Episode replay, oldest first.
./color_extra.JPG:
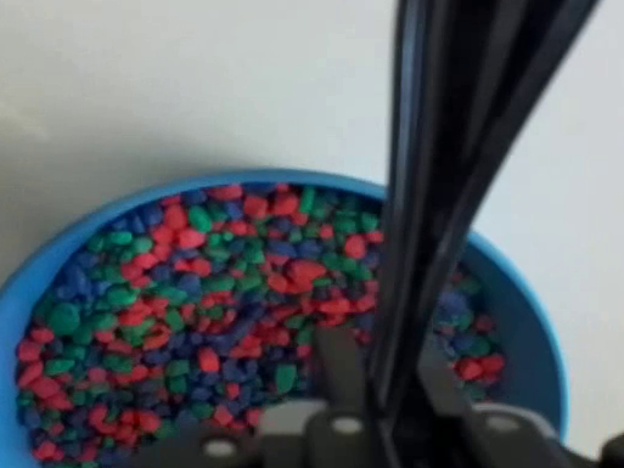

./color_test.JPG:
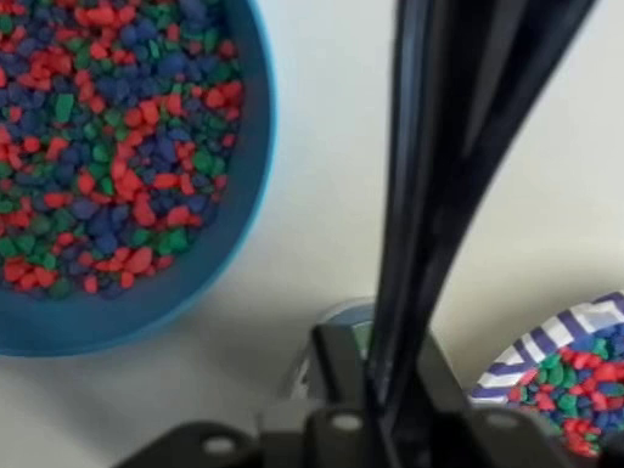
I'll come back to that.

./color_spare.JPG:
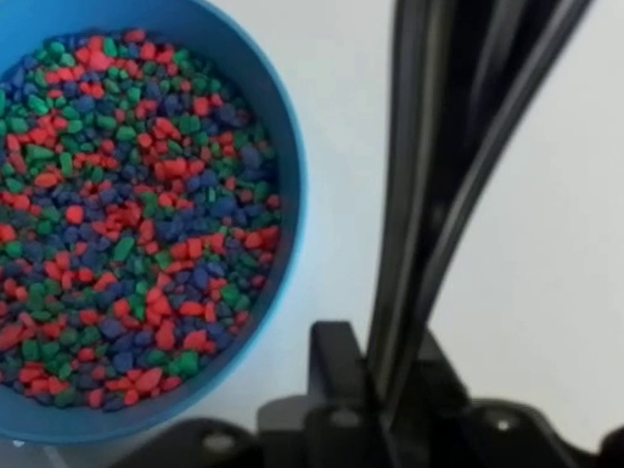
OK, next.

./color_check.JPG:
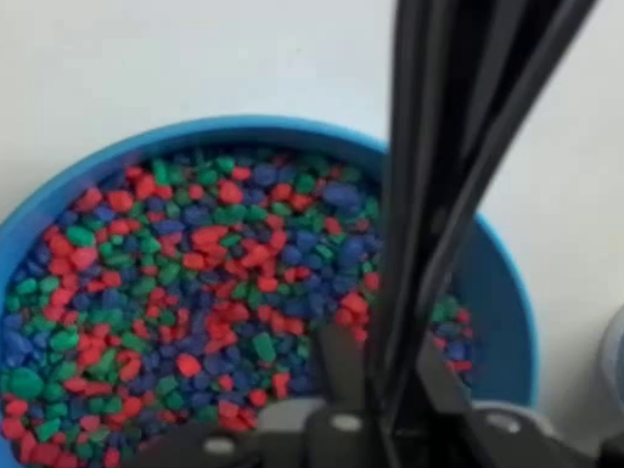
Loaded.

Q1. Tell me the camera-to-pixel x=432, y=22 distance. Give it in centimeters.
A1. Roughly 11.3 cm

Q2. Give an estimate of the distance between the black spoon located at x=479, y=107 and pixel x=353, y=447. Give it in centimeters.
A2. Roughly 4.8 cm

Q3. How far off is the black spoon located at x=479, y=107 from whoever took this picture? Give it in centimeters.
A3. Roughly 11.9 cm

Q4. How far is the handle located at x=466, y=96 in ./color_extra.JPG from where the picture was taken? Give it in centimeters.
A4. Roughly 11.6 cm

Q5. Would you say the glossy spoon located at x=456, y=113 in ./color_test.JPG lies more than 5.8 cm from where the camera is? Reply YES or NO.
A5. YES

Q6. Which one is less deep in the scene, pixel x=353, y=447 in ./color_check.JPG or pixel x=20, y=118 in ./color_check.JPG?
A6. Pixel x=353, y=447 in ./color_check.JPG

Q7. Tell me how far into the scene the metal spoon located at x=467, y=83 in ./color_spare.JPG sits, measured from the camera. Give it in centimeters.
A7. Roughly 11.7 cm

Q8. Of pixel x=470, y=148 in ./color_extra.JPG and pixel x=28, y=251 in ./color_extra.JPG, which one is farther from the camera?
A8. Pixel x=28, y=251 in ./color_extra.JPG

